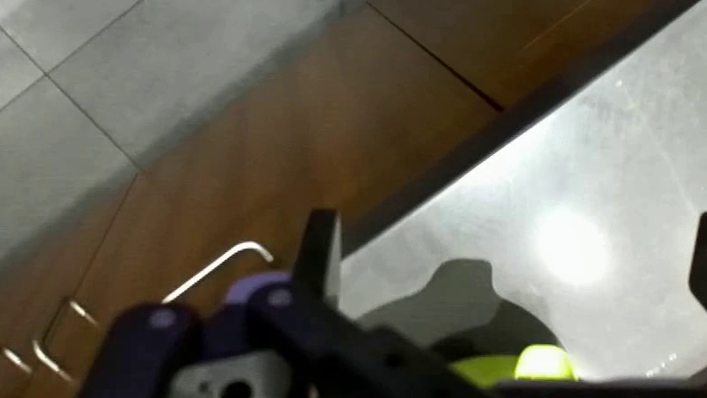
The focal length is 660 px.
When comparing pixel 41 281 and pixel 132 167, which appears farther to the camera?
pixel 132 167

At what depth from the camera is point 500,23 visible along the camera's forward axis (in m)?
0.653

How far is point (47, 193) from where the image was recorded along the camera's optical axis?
1.407 m

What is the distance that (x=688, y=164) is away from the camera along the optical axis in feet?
1.359

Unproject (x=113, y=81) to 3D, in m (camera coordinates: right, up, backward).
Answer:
(-0.476, 0.236, -1.342)

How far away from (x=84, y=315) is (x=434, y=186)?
48.5cm

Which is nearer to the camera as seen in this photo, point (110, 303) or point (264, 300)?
point (264, 300)

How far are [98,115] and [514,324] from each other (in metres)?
1.136

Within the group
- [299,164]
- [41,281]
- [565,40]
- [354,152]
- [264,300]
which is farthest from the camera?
[41,281]

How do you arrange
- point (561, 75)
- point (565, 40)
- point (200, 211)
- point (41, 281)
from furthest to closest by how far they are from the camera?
point (41, 281)
point (200, 211)
point (565, 40)
point (561, 75)

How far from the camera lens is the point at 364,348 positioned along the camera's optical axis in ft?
0.312

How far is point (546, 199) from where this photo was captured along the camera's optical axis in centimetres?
41.3

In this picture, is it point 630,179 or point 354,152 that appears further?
point 354,152

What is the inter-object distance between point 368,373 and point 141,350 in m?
0.036

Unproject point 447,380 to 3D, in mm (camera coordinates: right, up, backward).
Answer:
(13, -24, -88)

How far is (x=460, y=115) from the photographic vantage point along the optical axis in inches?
21.24

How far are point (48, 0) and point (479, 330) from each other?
1157 millimetres

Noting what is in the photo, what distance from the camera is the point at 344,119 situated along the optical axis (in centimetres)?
73.8

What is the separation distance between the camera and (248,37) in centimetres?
133.9

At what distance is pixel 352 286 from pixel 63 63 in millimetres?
1111

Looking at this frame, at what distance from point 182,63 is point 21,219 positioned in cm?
47.1

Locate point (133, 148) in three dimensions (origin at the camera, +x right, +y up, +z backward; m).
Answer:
(-0.452, 0.106, -1.393)

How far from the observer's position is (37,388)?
25.33 inches
